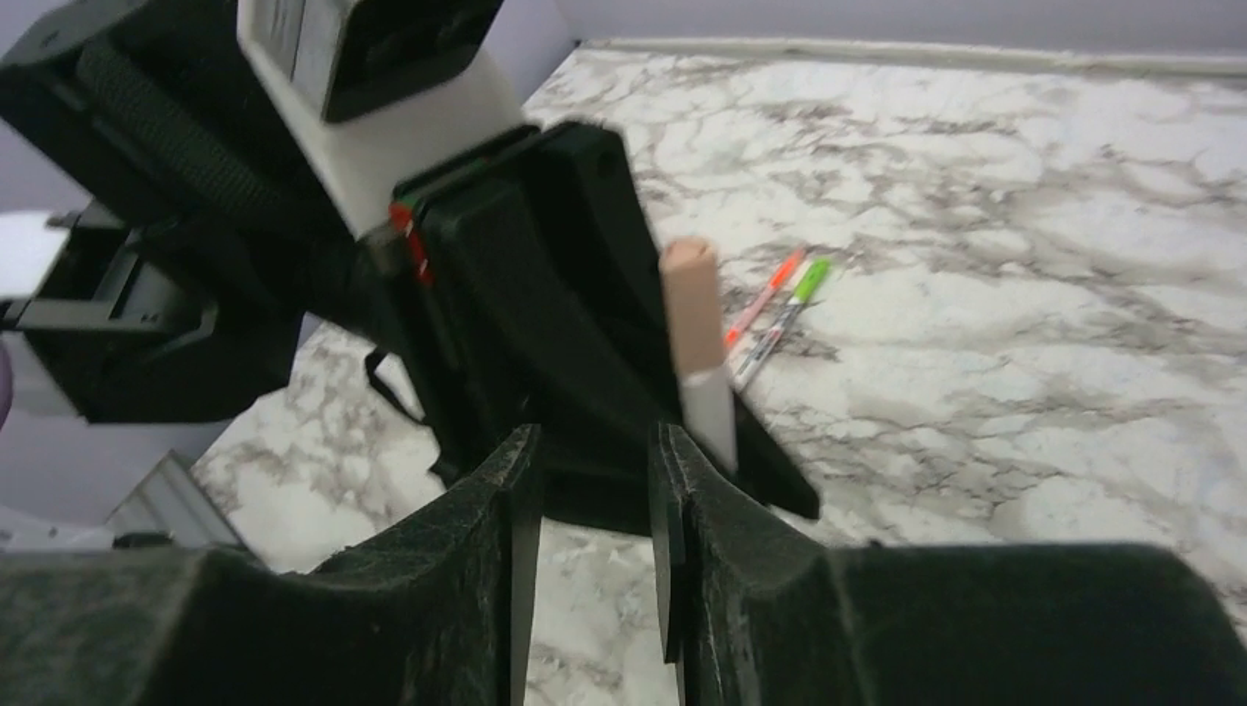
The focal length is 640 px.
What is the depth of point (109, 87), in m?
0.154
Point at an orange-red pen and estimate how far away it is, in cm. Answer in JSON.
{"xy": [785, 271], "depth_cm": 51.8}
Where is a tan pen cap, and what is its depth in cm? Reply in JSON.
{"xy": [690, 256], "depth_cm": 13.7}
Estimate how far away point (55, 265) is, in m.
0.217
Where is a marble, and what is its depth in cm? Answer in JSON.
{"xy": [997, 393], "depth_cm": 40.3}
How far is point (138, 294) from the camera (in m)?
0.216
